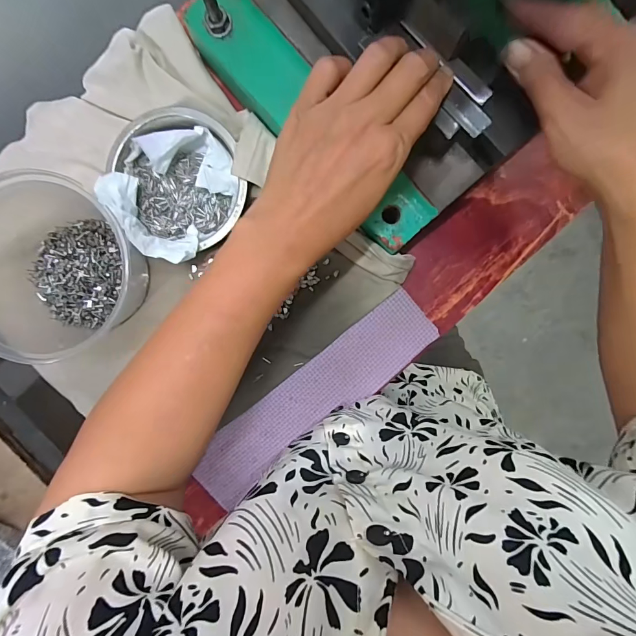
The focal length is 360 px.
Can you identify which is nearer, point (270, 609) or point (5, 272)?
point (270, 609)

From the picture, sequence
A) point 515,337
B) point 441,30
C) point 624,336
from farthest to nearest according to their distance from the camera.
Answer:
1. point 515,337
2. point 624,336
3. point 441,30

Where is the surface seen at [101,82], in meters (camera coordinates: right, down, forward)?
(-0.201, -0.218, 0.336)

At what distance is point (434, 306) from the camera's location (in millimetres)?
352

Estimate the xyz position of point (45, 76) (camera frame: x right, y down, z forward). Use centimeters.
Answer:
(-36.0, -31.9, 47.9)

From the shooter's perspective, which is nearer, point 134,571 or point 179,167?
point 134,571

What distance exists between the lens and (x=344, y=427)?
27.6 cm

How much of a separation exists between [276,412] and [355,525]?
179mm

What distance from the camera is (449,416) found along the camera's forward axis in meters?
0.314

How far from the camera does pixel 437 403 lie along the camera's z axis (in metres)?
0.335

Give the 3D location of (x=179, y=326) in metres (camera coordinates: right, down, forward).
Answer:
(-0.083, 0.005, 0.216)

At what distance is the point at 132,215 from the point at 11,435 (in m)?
0.231

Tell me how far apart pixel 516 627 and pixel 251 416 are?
25.2cm

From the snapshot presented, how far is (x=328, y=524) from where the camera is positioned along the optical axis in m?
0.184

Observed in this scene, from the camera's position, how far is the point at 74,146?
13.58 inches

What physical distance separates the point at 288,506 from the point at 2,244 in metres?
0.340

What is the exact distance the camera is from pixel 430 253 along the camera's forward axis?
1.149 feet

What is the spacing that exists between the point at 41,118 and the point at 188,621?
0.426 m

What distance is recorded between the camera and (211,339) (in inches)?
8.56

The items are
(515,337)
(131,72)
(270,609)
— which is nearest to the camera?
(270,609)

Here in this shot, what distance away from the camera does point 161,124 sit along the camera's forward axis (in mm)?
320

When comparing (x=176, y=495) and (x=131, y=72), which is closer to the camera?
(x=176, y=495)

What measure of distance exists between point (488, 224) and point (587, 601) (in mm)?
294
